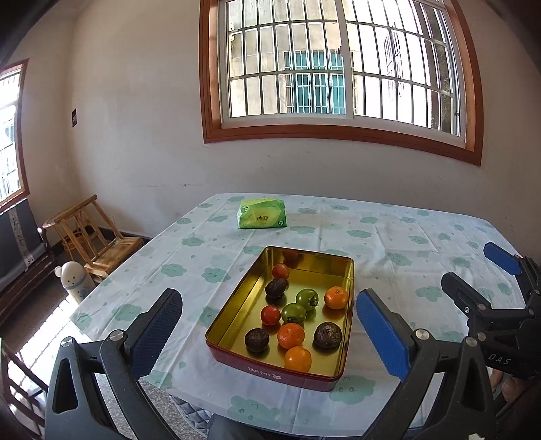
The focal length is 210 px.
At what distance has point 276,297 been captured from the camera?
33.9cm

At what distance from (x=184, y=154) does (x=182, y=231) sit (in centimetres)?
74.0

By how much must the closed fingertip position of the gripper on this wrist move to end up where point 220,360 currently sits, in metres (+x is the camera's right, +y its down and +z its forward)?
(-0.066, 0.141, 0.106)

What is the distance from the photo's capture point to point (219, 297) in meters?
0.357

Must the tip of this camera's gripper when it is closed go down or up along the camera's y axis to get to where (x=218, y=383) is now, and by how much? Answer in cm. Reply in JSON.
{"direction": "down", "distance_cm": 16.5}

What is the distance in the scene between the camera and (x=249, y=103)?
43.14 inches

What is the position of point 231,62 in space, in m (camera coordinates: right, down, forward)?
(-0.232, -1.037, 0.964)

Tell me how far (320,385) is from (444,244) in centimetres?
54.3

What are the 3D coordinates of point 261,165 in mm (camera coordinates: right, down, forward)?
(-41, -330, 1026)

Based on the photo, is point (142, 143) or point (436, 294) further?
point (142, 143)

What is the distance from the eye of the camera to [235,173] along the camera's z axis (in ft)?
3.567

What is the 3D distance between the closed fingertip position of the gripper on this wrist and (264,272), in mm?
287

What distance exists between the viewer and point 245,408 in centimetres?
18.2

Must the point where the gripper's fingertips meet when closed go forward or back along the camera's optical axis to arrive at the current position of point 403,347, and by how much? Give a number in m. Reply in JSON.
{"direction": "back", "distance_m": 0.073}

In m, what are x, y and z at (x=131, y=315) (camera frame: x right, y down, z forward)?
(-0.258, 0.160, 0.303)

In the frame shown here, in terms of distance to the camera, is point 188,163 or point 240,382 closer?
point 240,382

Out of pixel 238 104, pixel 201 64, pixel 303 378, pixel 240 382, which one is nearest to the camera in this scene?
pixel 303 378

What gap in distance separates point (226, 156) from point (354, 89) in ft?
2.678

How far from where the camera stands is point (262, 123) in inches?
37.75

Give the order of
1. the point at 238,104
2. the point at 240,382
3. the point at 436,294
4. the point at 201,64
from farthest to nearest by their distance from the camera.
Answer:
1. the point at 238,104
2. the point at 201,64
3. the point at 436,294
4. the point at 240,382

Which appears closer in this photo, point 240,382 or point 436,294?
point 240,382

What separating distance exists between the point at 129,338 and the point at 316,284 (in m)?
0.353

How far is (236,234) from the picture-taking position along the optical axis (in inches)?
22.19

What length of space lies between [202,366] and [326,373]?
6.63 inches

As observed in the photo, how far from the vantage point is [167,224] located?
1.417 m

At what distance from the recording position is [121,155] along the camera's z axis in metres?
1.272

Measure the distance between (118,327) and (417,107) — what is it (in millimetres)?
1515
